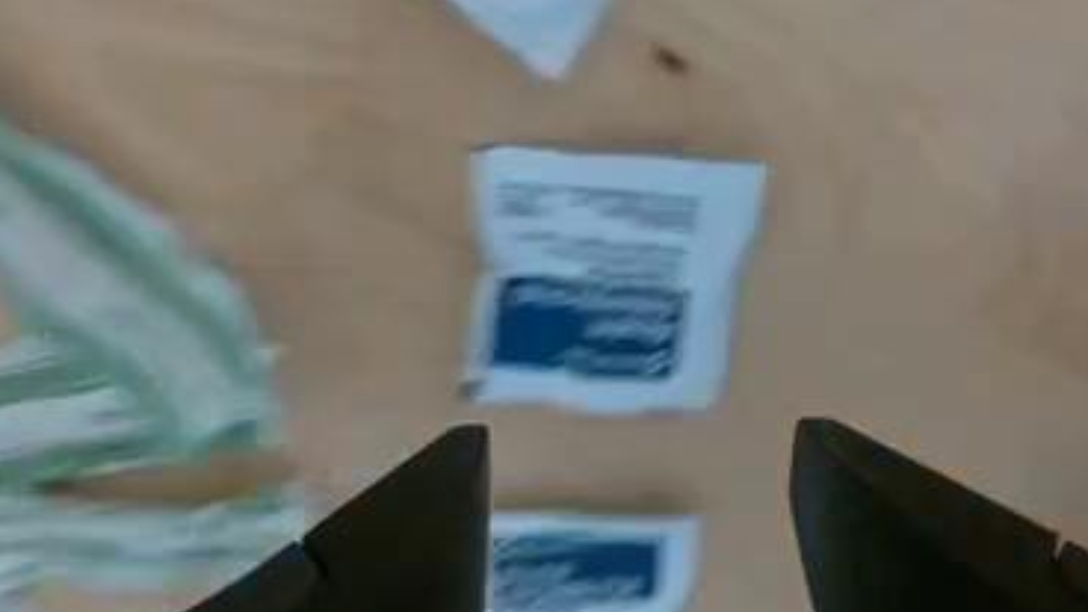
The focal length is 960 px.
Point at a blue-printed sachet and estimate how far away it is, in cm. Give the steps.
Location: (610, 276)
Opposite edges: (606, 413), (619, 153)
Apparent size = √((619 − 606)² + (413 − 153)²) = 260 px
Physical size ≈ 5.0 cm
Depth = focal length × physical size ÷ apparent size = 960 × 5.0 ÷ 260 = 18.5 cm
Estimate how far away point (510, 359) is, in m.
0.181
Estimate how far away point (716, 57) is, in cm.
15.9
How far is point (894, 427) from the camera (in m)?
0.187
